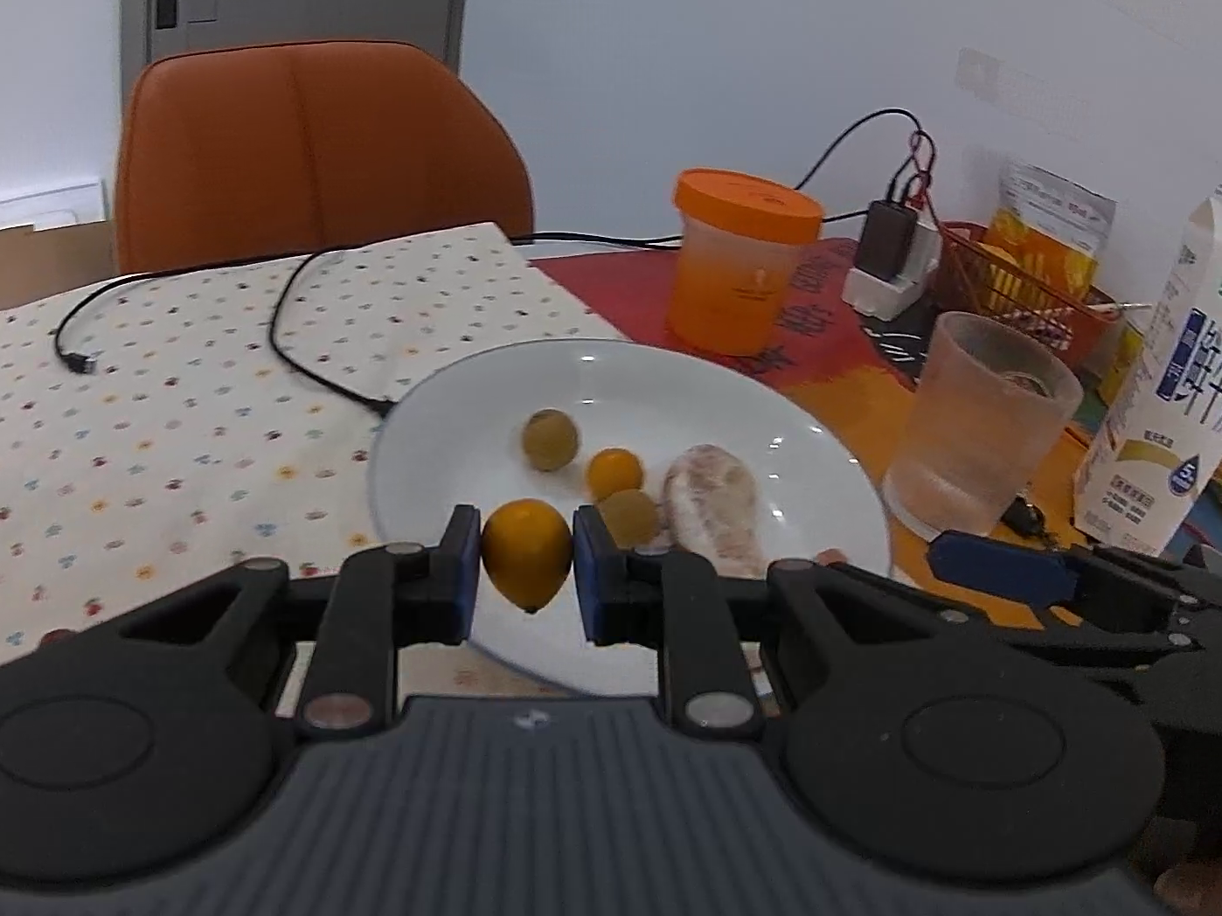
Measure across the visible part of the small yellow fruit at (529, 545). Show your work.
True span ≈ 2.1 cm
Endpoints: (495, 588), (558, 512)
Apparent span = √((558 − 495)² + (588 − 512)²) = 99 px
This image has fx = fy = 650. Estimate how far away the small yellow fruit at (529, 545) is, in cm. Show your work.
Depth = focal length × true span / apparent span = 650 × 2.1 / 99 = 13.8 cm
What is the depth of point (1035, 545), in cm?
27.8
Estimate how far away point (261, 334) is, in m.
0.38
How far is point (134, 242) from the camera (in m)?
0.43
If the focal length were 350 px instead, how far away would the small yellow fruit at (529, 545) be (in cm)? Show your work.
Depth = focal length × true span / apparent span = 350 × 2.1 / 99 = 7.4 cm
